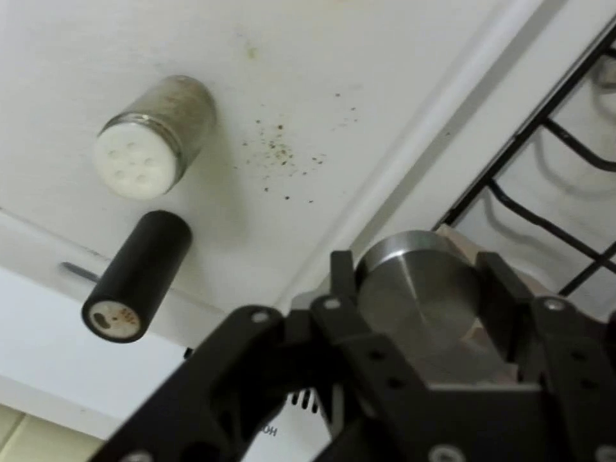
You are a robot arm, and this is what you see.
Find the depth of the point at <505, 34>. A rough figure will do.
The depth is 27 centimetres.

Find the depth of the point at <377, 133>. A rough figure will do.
The depth is 31 centimetres.

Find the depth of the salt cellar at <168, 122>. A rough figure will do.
The depth is 23 centimetres.

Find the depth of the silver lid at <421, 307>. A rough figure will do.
The depth is 15 centimetres.

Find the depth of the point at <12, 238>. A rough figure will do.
The depth is 36 centimetres.

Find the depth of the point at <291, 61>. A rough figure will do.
The depth is 28 centimetres.

